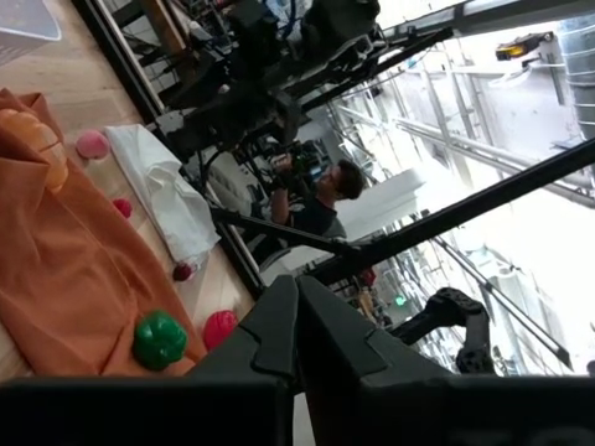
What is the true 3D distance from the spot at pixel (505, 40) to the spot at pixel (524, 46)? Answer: 0.19 m.
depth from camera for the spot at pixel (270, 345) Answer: 0.07 m.
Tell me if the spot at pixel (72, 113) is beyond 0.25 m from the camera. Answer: Yes.
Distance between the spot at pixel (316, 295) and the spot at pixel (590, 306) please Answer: 4.33 m.
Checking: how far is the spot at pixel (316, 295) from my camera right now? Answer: 0.09 m.
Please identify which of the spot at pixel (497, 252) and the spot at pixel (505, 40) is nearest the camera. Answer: The spot at pixel (505, 40).
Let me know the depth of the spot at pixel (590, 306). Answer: 3.58 m.
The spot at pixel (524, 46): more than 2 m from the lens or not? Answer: Yes.
